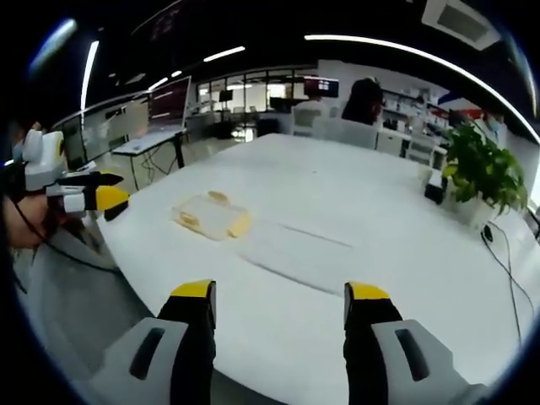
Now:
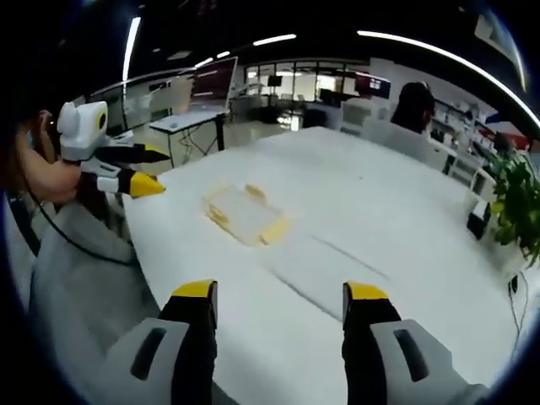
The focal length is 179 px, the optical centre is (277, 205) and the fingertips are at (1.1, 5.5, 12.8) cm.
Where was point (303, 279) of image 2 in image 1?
[275, 261]
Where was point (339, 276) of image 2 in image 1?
[309, 254]
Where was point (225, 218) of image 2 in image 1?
[196, 220]
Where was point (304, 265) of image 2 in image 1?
[273, 249]
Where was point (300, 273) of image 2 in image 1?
[271, 256]
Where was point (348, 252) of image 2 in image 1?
[314, 233]
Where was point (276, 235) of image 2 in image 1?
[243, 228]
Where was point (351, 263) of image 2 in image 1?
[319, 242]
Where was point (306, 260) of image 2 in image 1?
[274, 244]
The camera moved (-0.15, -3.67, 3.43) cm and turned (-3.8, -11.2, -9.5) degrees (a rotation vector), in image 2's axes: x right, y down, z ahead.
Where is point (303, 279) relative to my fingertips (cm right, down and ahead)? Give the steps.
Match in image 1: (275, 261)
Lens distortion: too large to triangulate
Depth ~ 24.4 cm
Right of the camera ~ 3.8 cm
Down from the camera ~ 10.8 cm
From the fingertips = (right, down, depth) - fingertips = (3.8, 10.8, 24.4) - (1.1, 5.5, 12.8) = (2.7, 5.3, 11.6) cm
Is that point where the fingertips would close? no
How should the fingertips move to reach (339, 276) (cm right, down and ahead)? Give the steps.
Match in image 1: (309, 254)
Lens distortion: too large to triangulate
Depth ~ 24.7 cm
Right of the camera ~ 9.5 cm
Down from the camera ~ 10.8 cm
From the fingertips = (right, down, depth) - fingertips = (9.5, 10.8, 24.7) - (1.1, 5.5, 12.8) = (8.4, 5.3, 11.9) cm
Is that point where the fingertips would close? no
